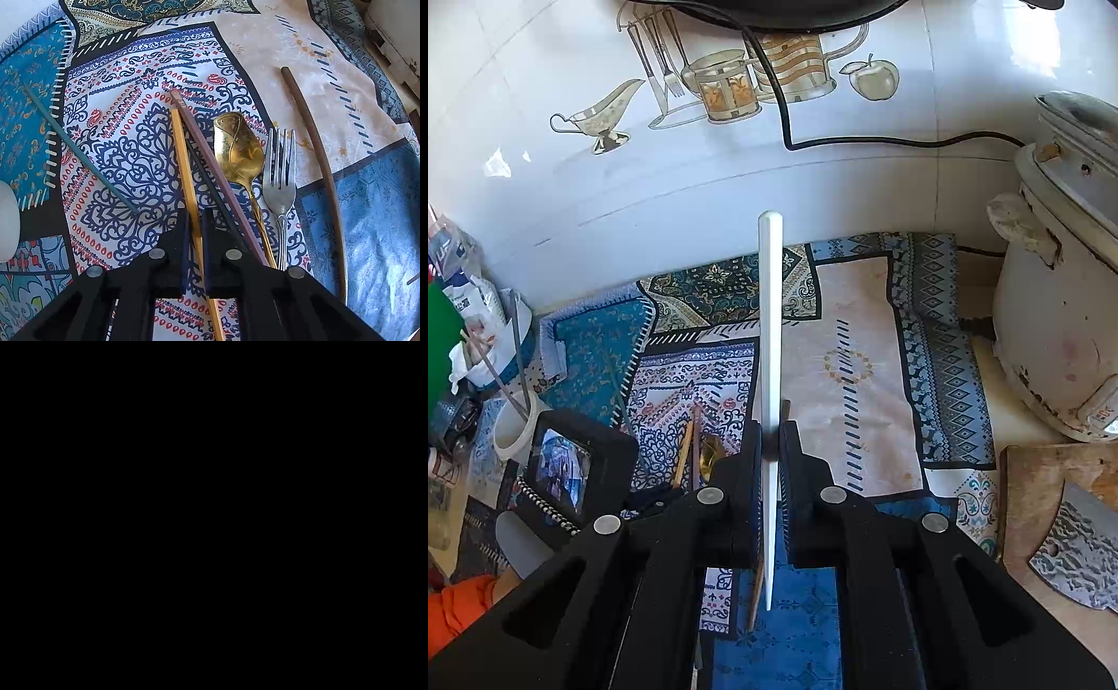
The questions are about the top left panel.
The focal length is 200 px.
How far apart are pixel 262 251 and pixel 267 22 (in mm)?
246

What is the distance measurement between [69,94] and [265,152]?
18.5 centimetres

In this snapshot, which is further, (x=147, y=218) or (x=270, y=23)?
(x=270, y=23)

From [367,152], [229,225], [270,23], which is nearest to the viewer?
[229,225]

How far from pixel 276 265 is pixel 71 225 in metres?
0.149

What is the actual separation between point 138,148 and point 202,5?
21.0cm

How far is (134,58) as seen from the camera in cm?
16.2

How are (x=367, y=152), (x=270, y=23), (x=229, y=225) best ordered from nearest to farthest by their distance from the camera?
(x=229, y=225), (x=367, y=152), (x=270, y=23)

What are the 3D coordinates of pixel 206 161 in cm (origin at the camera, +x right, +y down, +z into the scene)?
(-0.2, -0.6, 13.3)

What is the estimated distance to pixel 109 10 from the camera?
6.76 inches

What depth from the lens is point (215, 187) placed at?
0.133 metres

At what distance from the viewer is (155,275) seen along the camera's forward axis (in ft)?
0.232

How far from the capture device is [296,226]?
128mm

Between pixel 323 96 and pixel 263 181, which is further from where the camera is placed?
pixel 323 96

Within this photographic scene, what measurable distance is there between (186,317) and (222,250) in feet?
0.229

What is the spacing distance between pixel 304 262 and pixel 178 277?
96 millimetres

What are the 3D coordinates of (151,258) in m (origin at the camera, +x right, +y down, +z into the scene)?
(-0.024, 0.037, 0.077)

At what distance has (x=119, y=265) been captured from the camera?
0.115 m

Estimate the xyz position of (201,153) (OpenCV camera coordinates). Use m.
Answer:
(-0.005, -0.011, 0.136)

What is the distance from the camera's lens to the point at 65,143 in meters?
0.134

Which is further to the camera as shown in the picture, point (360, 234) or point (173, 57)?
point (173, 57)

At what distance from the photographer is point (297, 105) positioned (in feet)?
0.492

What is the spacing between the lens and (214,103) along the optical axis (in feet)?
0.487
